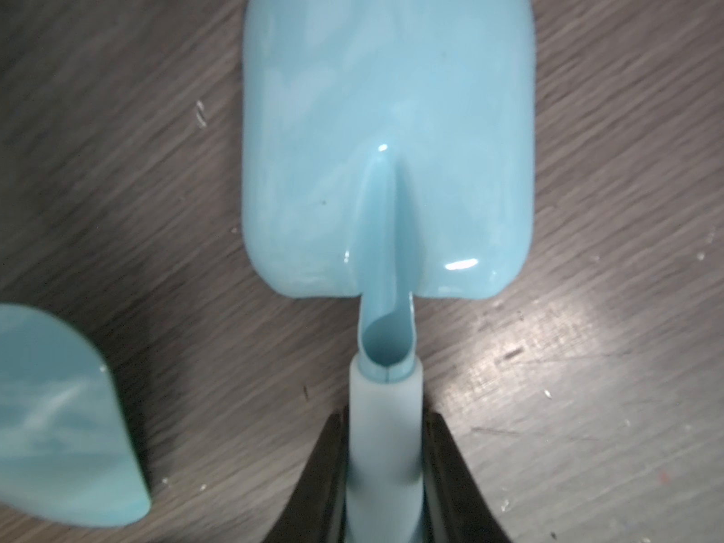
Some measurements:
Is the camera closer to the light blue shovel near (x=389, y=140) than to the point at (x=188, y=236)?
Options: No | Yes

Yes

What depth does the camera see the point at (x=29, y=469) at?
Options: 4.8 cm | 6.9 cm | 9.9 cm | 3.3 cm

9.9 cm

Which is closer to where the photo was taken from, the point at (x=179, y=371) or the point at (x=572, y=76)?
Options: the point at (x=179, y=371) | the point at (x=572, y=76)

the point at (x=572, y=76)

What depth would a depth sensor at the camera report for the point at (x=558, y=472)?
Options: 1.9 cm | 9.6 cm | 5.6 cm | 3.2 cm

9.6 cm

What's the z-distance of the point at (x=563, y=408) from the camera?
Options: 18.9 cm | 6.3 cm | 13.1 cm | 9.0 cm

9.0 cm

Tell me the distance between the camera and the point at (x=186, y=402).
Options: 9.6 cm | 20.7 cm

9.6 cm

